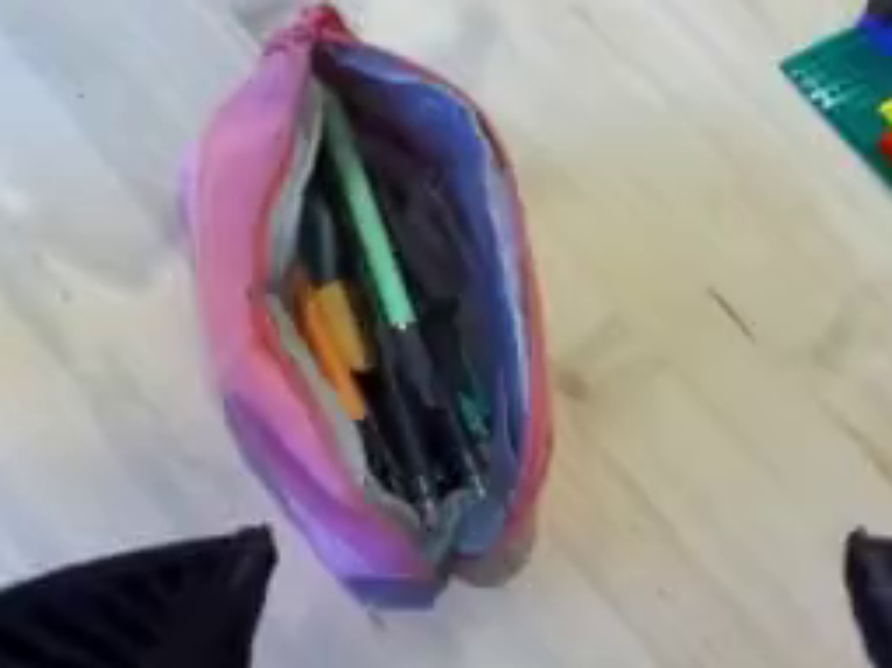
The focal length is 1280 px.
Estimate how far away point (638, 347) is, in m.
0.551
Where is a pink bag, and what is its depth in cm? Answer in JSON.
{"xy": [397, 547], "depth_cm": 43.6}
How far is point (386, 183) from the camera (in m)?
0.498
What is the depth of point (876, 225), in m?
0.606
